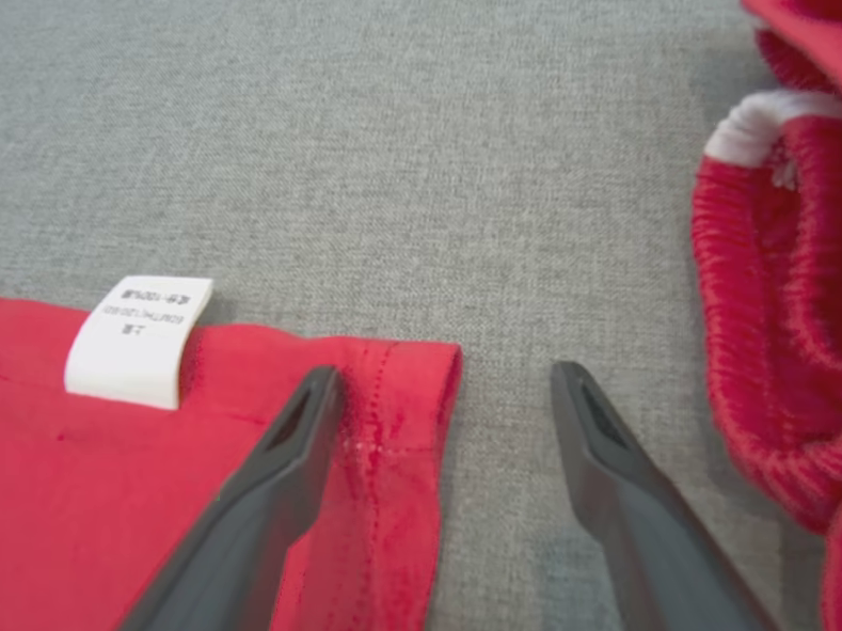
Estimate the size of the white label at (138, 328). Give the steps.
True size ~ 2.9 cm
Edge pixels: (117, 400), (155, 275)
Size in pixels = sqrt((155 - 117)**2 + (400 - 275)**2) = 131 px
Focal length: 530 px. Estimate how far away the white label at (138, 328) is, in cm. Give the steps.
Depth = focal length * true size / size in pixels = 530 * 2.9 / 131 = 11.7 cm
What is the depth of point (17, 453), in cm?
11.4
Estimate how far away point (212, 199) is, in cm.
13.6
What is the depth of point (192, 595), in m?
0.060
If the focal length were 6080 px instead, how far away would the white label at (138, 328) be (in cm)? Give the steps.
Depth = focal length * true size / size in pixels = 6080 * 2.9 / 131 = 134.6 cm
